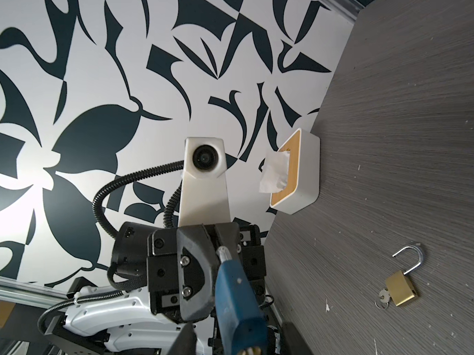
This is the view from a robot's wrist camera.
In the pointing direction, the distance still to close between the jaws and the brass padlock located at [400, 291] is 148 mm.
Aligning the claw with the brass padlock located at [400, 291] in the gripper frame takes 204 mm to the right and 138 mm down.
